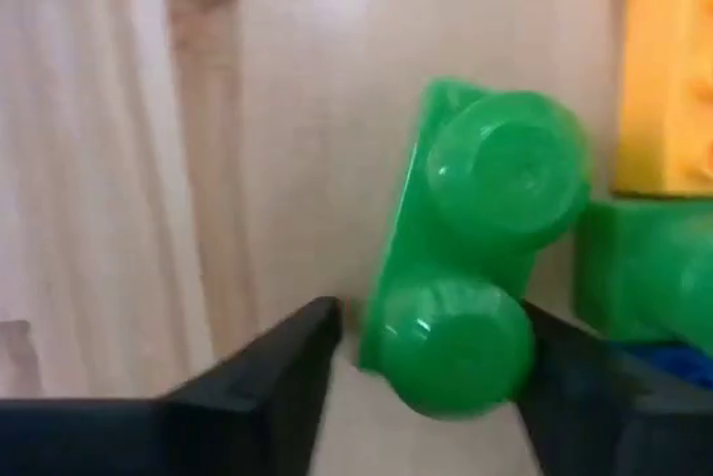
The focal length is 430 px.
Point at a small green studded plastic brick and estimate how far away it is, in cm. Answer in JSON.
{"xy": [497, 185], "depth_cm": 6.7}
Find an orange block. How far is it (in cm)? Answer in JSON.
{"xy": [711, 101], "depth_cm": 7.9}
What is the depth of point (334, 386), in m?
0.108
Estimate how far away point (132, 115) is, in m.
0.095
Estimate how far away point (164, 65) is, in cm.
9.3
